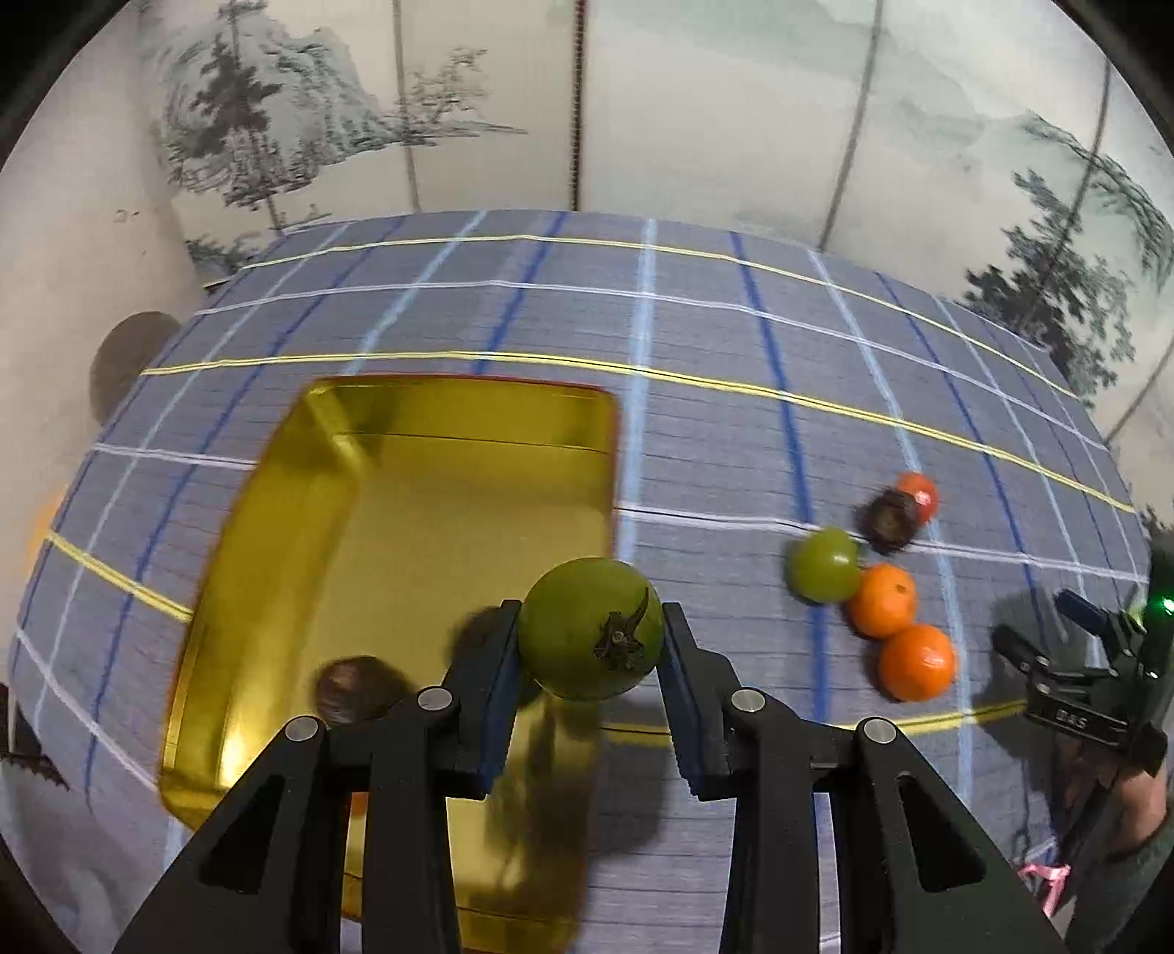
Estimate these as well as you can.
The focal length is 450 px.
If you flipped this picture across its vertical axis, on which side of the green tomato located at (591, 637) would the red tomato located at (919, 496) be: left or right?
Answer: left
If the wrist rolled 180 degrees so the camera is upside down, would the red tomato located at (919, 496) show up to the left or right of the green tomato located at (591, 637)?
Answer: left
